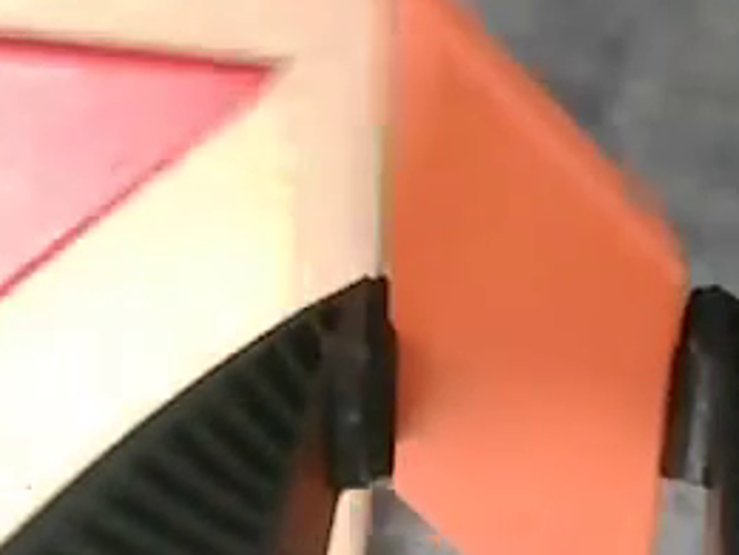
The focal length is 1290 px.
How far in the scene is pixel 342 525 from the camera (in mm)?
153

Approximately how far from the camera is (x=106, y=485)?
100 millimetres

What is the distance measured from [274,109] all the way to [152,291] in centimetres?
2.7

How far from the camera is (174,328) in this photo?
149 mm

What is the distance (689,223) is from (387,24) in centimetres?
4.3

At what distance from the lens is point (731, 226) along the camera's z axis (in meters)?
0.141

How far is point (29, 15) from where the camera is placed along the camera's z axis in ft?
0.416

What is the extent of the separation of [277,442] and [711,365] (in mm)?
37

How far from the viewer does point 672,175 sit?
0.139m

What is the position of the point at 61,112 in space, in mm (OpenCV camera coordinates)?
(-31, -17, 132)

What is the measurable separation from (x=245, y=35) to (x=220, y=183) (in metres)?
0.019

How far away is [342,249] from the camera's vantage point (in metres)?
0.136

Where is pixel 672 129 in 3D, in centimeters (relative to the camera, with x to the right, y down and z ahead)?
(3.3, -1.6, 13.6)

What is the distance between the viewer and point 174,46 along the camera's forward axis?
127 mm

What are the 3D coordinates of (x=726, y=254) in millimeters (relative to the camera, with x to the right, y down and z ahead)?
(40, -2, 143)

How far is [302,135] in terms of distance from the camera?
13.1 cm
